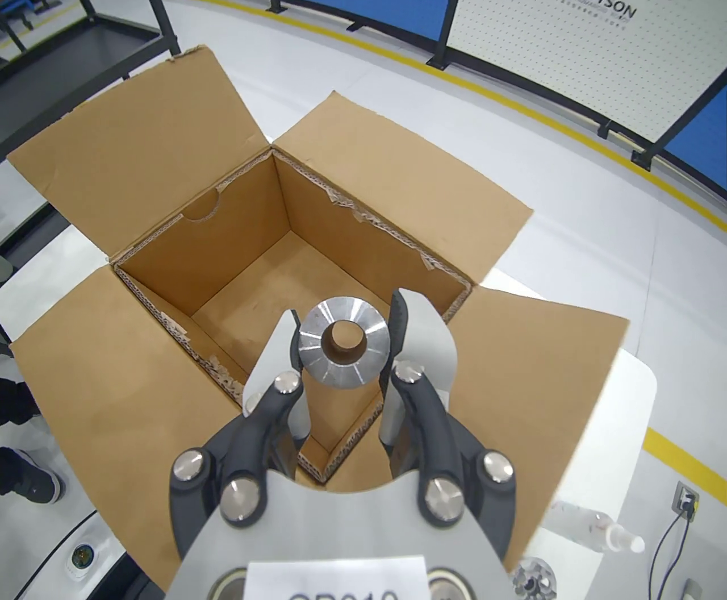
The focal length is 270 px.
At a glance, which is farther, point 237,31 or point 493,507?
point 237,31

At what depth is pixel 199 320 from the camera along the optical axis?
408 millimetres

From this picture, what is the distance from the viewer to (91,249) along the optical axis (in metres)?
0.456

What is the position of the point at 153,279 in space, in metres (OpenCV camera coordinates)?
(-0.234, -0.027, 0.313)

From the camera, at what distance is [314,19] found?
207.5 centimetres

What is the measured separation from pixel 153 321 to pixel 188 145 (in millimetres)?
195

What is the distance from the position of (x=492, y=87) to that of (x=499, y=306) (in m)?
2.345

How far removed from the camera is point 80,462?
198 millimetres

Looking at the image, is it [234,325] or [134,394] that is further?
[234,325]

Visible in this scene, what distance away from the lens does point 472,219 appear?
0.968 feet

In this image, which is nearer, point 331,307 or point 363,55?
point 331,307

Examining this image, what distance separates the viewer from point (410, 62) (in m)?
1.885

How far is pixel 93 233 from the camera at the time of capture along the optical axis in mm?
256

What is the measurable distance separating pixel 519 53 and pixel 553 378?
92.60 inches

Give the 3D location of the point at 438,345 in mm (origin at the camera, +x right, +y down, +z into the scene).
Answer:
(28, 15, 91)

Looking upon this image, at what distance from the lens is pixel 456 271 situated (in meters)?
0.279

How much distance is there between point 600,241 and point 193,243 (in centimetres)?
181.7
